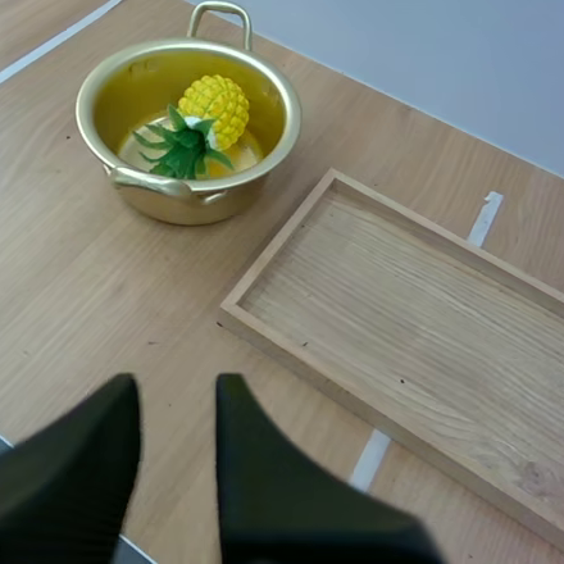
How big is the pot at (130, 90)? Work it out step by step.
True size ≈ 16.0 cm
Edges: (144, 43), (245, 206)
Size in pixels = sqrt((245 - 144)^2 + (206 - 43)^2) = 192 px
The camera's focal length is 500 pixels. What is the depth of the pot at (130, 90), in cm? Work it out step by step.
Depth = focal length * true size / size in pixels = 500 * 16.0 / 192 = 41.7 cm
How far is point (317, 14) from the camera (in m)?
0.487
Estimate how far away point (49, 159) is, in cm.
42.4
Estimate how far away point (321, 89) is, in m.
0.501
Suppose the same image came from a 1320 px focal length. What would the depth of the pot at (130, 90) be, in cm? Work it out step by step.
Depth = focal length * true size / size in pixels = 1320 * 16.0 / 192 = 110.0 cm
